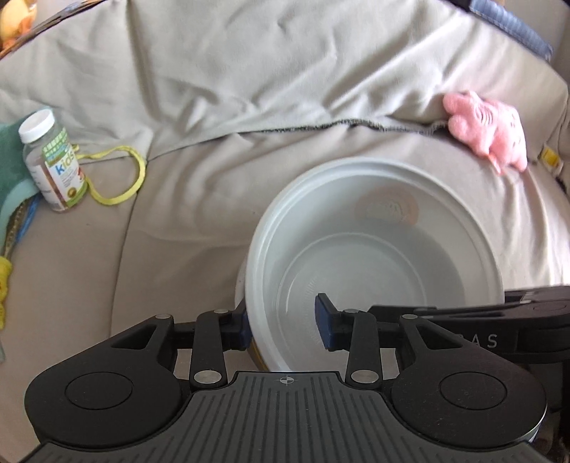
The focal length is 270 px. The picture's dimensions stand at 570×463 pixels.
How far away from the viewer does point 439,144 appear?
1.366ft

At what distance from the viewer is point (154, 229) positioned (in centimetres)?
31.4

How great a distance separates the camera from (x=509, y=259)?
0.284 meters

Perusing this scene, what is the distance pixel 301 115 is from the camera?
0.413m

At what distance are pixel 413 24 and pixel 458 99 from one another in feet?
0.576

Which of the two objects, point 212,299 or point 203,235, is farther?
point 203,235

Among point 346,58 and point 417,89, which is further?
point 417,89

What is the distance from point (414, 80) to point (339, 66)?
0.470ft

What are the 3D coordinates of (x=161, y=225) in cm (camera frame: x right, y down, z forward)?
(-15.8, -1.1, 31.5)

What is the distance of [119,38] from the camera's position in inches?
10.80

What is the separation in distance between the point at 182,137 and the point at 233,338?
0.416m

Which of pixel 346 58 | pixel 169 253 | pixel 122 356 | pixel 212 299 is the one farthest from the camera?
pixel 346 58

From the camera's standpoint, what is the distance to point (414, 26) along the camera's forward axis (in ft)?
1.011

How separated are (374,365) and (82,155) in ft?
1.827

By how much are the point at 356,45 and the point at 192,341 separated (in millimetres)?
454

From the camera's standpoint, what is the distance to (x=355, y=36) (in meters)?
0.329

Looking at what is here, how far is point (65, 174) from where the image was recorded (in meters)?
0.282

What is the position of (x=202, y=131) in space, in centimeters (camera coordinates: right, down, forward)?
(-13.8, -17.0, 40.6)

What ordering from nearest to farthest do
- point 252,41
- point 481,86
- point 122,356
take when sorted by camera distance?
point 122,356, point 252,41, point 481,86

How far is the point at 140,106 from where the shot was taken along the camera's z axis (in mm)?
390

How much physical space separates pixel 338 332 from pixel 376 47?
44.5cm

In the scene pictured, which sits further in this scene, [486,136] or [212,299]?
[486,136]

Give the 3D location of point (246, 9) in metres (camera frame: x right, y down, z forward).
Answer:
(-0.057, -0.329, 0.283)
